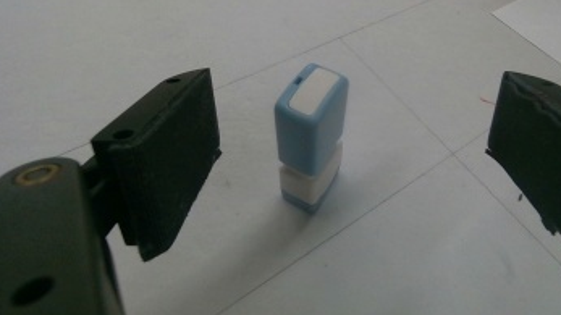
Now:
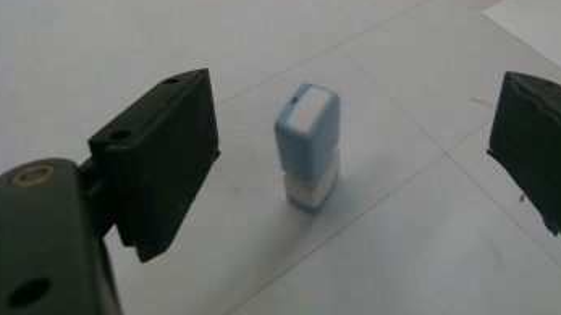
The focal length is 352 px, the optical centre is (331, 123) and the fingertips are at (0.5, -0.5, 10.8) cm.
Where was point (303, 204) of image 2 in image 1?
[299, 201]
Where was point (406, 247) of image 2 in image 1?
[409, 253]
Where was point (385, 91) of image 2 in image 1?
[391, 86]
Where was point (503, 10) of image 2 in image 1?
[513, 12]
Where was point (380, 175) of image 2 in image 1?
[383, 174]
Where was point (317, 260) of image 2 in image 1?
[312, 263]
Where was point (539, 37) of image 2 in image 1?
[549, 41]
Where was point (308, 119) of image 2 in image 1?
[313, 102]
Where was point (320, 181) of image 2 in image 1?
[321, 176]
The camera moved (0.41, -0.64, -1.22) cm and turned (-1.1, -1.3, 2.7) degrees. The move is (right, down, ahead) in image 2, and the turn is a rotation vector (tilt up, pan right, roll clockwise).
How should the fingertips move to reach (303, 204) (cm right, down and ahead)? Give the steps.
Match in image 1: (299, 201)
Lens distortion: small
With the camera's turn undone = (299, 201) rotated by (1.1, 1.3, -2.7) degrees = (311, 195)
Shift in y = 195 − 204 = -9 px, too small to triangulate
Depth ≈ 15.2 cm
Right of the camera = (x − centre x) × depth ÷ focal length = (303 − 331) × 15.2 ÷ 352 = -1.2 cm
Down from the camera = (y − centre y) × depth ÷ focal length = (204 − 123) × 15.2 ÷ 352 = 3.5 cm
From the fingertips = (right, down, depth) − fingertips = (-1.2, 3.5, 15.2) − (0.5, -0.5, 10.8) = (-1.7, 4.0, 4.4) cm
Between the fingers? no
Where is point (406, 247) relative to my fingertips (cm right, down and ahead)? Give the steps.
Match in image 1: (409, 253)
Lens distortion: small
With the camera's turn undone = (409, 253) rotated by (1.1, 1.3, -2.7) degrees = (423, 242)
Shift in x = 423 − 406 = 17 px
Pixels from centre = 423 − 331 = 92 px
Depth = (focal length × move right − pixels from centre × move ahead) ÷ shift = (352 × 0.41 − 92 × (-1.22)) ÷ 17 = (144.32 − (-112.24)) ÷ 17 = 256.56 ÷ 17 = 15.1 cm
Right of the camera = (x − centre x) × depth ÷ focal length = (406 − 331) × 15.1 ÷ 352 = 3.2 cm
Down from the camera = (y − centre y) × depth ÷ focal length = (247 − 123) × 15.1 ÷ 352 = 5.3 cm
From the fingertips = (right, down, depth) − fingertips = (3.2, 5.3, 15.1) − (0.5, -0.5, 10.8) = (2.7, 5.8, 4.3) cm
Between the fingers? no
